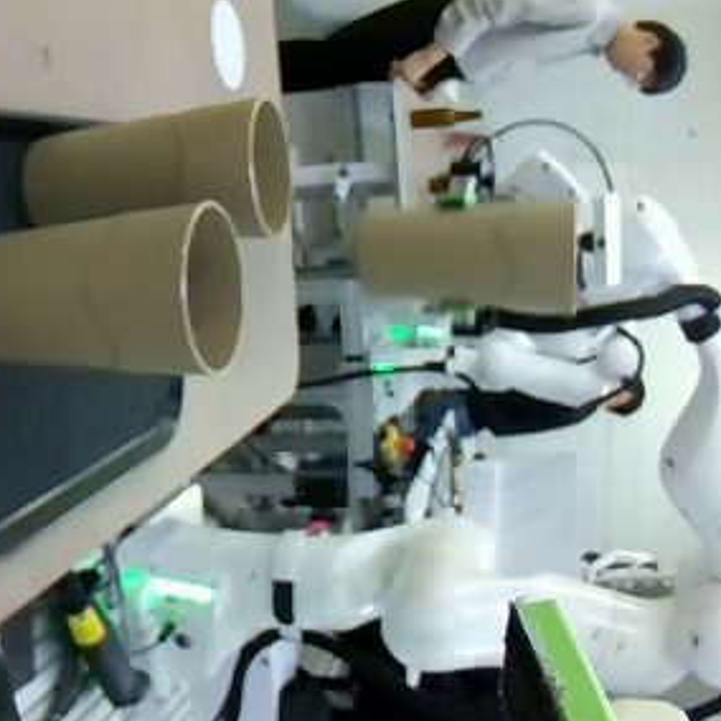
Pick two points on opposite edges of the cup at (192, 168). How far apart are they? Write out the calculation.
Real size ≈ 17.0 cm
Opposite edges: (24, 168), (288, 168)
Size in the image = 288 − 24 = 264 px
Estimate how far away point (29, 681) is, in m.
0.813
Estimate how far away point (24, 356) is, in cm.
46.7
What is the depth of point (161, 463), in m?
0.774
